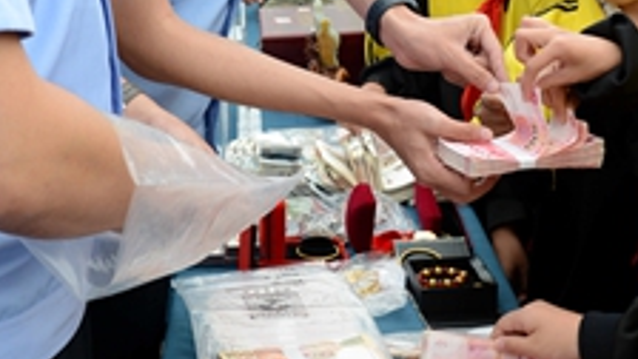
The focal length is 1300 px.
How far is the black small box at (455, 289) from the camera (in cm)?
240.6
